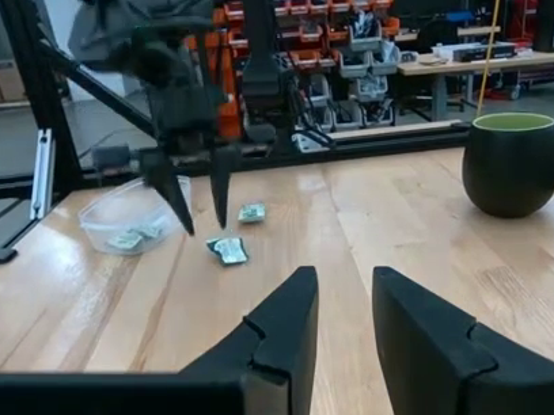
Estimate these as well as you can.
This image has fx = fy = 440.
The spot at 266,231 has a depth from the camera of 0.533 meters.
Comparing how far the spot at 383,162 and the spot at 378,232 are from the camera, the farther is the spot at 383,162.
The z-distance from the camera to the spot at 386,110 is 2.501 meters.
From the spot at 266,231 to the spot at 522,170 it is 0.290 meters.
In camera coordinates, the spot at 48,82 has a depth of 0.694 meters.
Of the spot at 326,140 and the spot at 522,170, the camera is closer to the spot at 522,170.
